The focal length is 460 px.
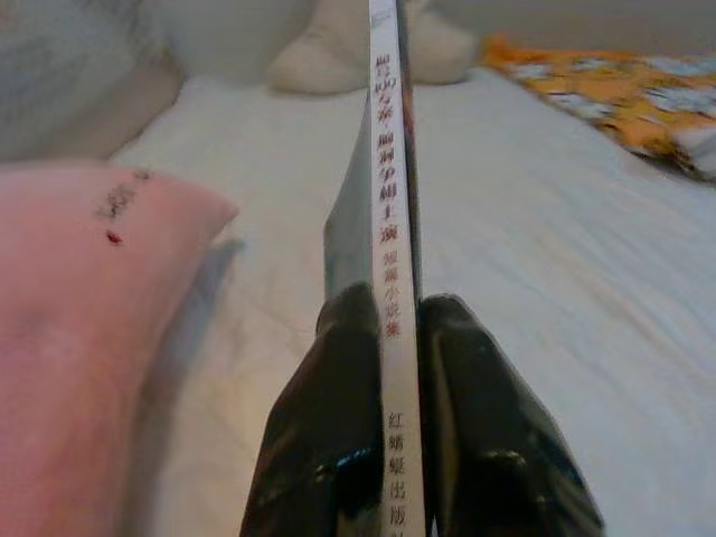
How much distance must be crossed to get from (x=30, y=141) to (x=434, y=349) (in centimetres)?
70.4

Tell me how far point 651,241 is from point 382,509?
0.494 metres

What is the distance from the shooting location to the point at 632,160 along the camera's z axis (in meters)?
0.625

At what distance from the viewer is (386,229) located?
0.294ft

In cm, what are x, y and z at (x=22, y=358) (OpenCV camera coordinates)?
(-15.7, 4.0, 20.7)

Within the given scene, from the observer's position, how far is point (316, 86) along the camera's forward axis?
957 mm

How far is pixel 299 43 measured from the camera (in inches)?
38.61

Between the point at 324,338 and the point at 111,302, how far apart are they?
0.739ft

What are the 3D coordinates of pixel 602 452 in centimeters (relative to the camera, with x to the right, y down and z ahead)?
(14.3, 10.9, 27.1)

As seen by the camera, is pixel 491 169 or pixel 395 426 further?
pixel 491 169

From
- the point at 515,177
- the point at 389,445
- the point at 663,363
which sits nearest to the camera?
the point at 389,445

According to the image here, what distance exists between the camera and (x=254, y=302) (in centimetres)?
39.6

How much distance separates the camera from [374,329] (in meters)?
0.076

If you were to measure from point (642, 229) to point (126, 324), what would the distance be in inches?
19.24

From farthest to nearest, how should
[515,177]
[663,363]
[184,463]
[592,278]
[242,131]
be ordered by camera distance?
[242,131] → [515,177] → [592,278] → [663,363] → [184,463]

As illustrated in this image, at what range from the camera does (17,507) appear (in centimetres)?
17.5

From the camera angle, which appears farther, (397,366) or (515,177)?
(515,177)

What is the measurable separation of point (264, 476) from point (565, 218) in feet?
1.673

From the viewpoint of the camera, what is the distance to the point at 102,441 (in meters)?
0.216

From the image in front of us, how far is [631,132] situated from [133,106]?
2.846ft

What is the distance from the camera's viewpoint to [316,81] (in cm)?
95.4

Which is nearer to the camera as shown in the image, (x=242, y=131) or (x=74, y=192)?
(x=74, y=192)

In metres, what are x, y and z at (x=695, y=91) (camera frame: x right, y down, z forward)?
(0.630, -0.342, 0.858)
